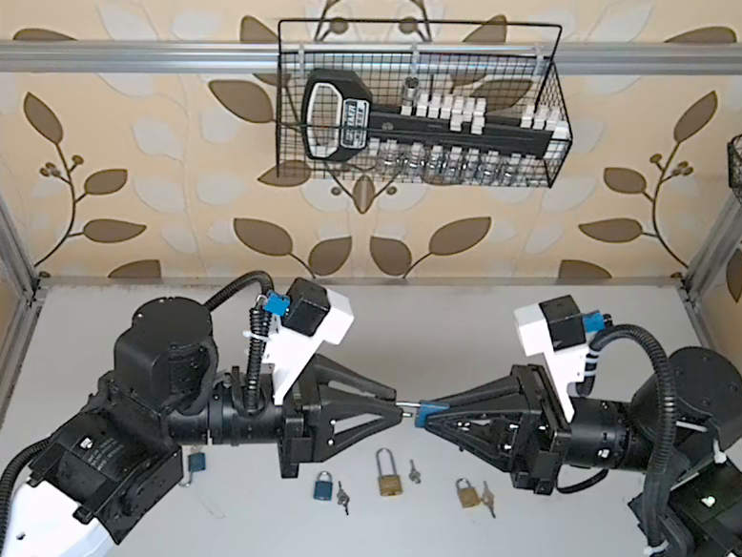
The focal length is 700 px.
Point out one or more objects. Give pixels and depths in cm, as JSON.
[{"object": "large brass padlock", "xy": [390, 484], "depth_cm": 97.2}, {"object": "back black wire basket", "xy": [403, 103], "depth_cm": 83.2}, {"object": "black socket tool set", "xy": [430, 134], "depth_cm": 84.7}]
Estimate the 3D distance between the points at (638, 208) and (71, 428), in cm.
98.4
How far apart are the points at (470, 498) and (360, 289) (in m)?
0.445
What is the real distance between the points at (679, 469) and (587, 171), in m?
0.692
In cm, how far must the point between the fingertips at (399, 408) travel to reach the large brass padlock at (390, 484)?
41.4
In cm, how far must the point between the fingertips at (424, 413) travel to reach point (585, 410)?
12.7
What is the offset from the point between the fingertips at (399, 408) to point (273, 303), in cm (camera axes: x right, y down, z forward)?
-10.0, -8.2, -7.5
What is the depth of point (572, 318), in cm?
51.4
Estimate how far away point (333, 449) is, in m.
0.563
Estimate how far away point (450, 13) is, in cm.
91.0
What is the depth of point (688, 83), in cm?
98.3
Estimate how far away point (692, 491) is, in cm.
53.6
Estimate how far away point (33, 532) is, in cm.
45.6
